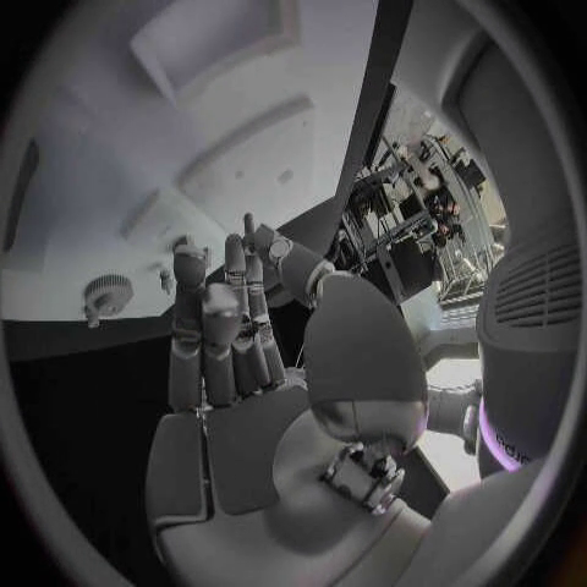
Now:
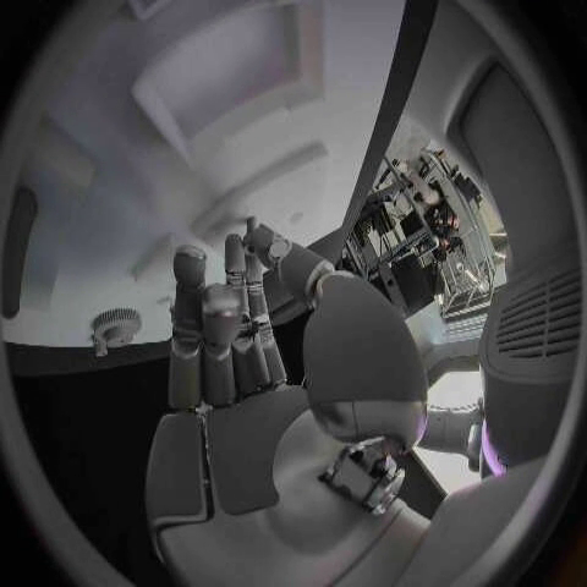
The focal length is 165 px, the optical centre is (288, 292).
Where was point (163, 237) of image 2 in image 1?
[152, 193]
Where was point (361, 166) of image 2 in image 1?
[351, 128]
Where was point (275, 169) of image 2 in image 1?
[261, 122]
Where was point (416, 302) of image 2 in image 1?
[413, 286]
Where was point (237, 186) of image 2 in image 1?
[224, 139]
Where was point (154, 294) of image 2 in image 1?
[145, 258]
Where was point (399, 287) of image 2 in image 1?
[397, 271]
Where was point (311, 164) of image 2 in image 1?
[297, 119]
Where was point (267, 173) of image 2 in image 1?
[253, 125]
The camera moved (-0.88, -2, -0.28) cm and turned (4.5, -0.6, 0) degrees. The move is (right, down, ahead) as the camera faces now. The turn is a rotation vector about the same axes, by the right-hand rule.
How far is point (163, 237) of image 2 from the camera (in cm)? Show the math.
Match in image 1: (152, 193)
Lens distortion: too large to triangulate
Estimated depth: about 9.6 cm
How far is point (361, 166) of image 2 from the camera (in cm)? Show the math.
Match in image 1: (351, 128)
Lens distortion: too large to triangulate
Estimated depth: about 14.0 cm
